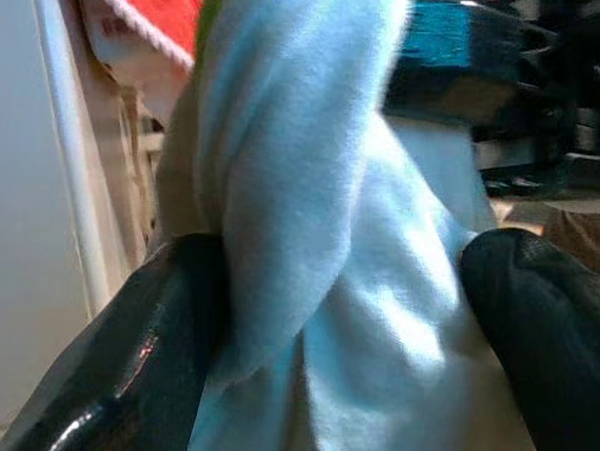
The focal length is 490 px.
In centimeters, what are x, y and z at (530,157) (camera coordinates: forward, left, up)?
(11.4, -5.6, 1.7)

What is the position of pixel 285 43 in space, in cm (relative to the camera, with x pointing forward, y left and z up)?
(7.0, 0.2, 2.7)

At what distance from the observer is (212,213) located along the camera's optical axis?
0.286 ft

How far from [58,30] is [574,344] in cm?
33.9

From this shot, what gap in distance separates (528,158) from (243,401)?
85mm

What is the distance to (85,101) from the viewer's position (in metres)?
0.345

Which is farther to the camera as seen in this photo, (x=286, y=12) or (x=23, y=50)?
(x=23, y=50)

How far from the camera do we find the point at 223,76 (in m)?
0.075

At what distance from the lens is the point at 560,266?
0.251ft

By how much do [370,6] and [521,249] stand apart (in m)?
0.050

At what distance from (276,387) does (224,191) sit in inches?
1.37

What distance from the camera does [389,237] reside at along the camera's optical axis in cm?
8.6

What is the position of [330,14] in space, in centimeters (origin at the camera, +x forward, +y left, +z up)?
(7.1, -0.5, 3.1)

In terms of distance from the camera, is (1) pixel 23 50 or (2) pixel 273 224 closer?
(2) pixel 273 224

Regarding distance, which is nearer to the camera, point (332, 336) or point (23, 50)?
point (332, 336)

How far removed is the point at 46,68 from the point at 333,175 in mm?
287

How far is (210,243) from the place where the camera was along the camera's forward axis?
8.6 centimetres

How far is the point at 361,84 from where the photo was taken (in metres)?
0.071

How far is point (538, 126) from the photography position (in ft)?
0.364

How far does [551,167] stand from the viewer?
0.367 feet
